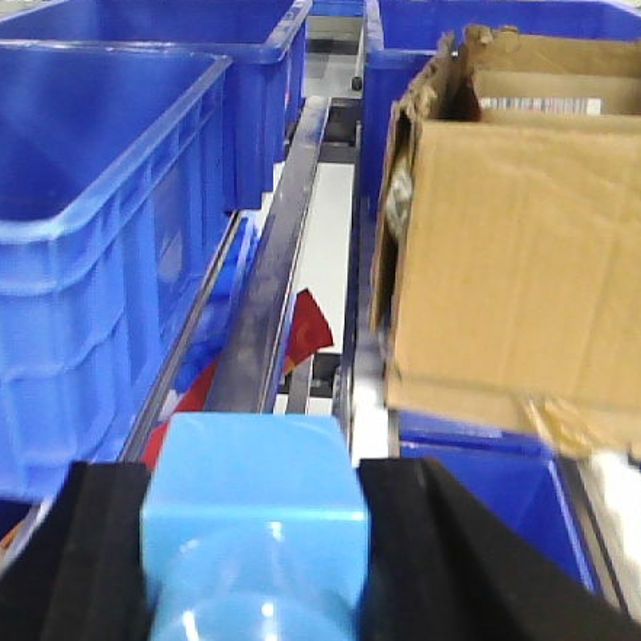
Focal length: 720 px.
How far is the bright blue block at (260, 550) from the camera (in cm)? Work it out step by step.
Actual size ≈ 2.9 cm
Opposite edges: (139, 549), (366, 552)
Size in the image = √((366 - 139)² + (552 - 549)²) = 227 px
Depth = focal length × actual size / size in the image = 720 × 2.9 / 227 = 9.2 cm
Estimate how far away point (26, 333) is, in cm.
34.8
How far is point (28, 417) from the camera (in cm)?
38.6
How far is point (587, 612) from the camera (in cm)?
7.3
